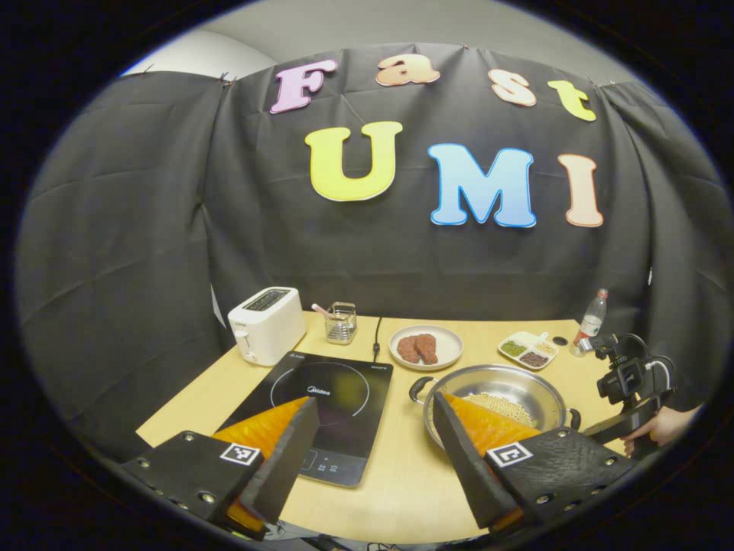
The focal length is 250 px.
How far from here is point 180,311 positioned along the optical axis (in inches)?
29.60

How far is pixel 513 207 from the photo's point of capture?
27.49 inches

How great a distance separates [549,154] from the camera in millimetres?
602

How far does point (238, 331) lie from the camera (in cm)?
55.0

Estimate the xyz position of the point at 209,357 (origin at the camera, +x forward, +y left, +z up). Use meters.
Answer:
(0.851, 0.696, -0.401)

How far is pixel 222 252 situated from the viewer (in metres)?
0.948

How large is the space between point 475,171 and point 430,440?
857 millimetres

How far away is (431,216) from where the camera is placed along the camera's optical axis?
0.764 meters

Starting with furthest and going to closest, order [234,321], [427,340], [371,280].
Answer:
1. [371,280]
2. [427,340]
3. [234,321]

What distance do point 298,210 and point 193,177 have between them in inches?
21.57

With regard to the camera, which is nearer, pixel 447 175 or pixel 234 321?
pixel 234 321

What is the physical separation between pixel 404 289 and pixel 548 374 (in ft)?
1.902

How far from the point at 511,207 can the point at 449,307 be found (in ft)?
1.523

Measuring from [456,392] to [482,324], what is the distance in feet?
1.417

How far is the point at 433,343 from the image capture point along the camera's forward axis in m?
0.673

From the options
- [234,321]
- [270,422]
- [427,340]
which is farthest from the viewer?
[427,340]

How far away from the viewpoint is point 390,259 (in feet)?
2.727

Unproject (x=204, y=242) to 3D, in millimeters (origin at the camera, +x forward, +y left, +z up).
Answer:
(869, 695, 164)

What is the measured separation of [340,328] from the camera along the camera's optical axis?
71.3 cm

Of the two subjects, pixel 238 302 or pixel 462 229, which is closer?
pixel 462 229

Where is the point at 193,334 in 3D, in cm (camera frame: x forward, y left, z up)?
(79.6, 72.3, -27.1)

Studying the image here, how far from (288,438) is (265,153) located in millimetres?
1019

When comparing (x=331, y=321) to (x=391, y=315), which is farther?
(x=391, y=315)
